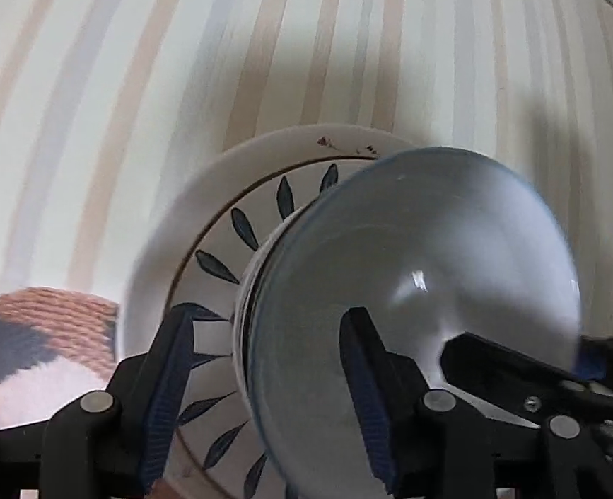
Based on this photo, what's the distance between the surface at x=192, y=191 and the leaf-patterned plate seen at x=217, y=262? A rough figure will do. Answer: Around 32 mm
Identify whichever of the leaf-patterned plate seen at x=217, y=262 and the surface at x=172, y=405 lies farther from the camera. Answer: The leaf-patterned plate seen at x=217, y=262
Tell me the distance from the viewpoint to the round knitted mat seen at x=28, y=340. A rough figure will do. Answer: Around 188 mm
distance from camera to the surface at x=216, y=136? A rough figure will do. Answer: Around 224 mm
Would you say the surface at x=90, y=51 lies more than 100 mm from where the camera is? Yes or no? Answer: Yes
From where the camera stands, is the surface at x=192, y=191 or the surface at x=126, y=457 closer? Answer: The surface at x=126, y=457
